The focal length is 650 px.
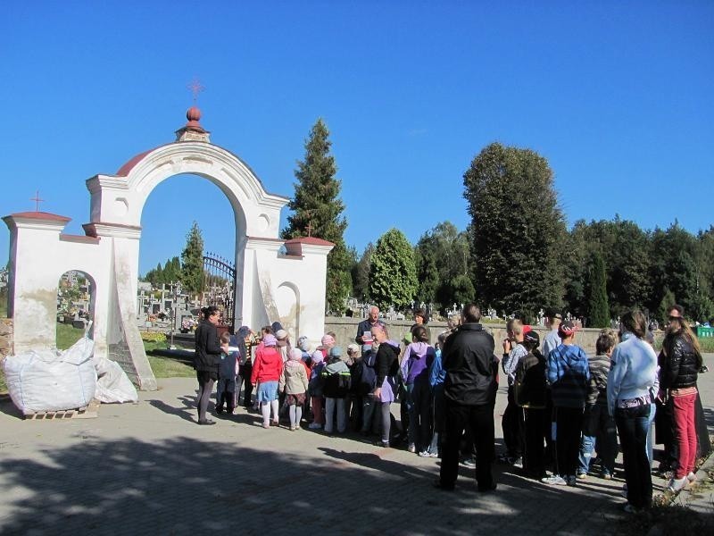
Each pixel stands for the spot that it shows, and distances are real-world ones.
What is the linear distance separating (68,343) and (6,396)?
8.81m

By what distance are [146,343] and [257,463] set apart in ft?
54.6

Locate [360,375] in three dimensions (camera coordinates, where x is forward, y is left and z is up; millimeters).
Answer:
(9133, -44, -1511)

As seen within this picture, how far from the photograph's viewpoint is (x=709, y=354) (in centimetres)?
3222

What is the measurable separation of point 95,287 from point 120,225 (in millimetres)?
1406

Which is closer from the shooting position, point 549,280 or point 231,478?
point 231,478

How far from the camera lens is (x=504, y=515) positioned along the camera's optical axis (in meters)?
5.64

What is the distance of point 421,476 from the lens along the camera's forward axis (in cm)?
702

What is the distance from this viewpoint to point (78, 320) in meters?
26.8

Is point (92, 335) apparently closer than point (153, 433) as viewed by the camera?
No

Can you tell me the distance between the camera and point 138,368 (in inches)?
514

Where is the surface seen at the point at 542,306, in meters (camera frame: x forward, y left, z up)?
(38.34, -10.92, -2.29)

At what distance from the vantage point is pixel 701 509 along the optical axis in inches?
214

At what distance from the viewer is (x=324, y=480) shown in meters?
6.79

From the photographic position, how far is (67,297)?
31.0 meters

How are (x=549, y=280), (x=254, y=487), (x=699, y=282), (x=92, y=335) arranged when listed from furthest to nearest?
(x=699, y=282), (x=549, y=280), (x=92, y=335), (x=254, y=487)

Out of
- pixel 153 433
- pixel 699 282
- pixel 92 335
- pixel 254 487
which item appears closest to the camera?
pixel 254 487

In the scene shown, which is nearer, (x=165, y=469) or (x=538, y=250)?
(x=165, y=469)

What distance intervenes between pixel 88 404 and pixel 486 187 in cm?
3429

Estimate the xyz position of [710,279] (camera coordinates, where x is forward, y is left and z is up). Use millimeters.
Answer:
(58500, -31840, -1004)

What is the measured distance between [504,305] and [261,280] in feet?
84.4

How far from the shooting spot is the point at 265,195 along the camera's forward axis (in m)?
15.8

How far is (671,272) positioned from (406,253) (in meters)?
23.2
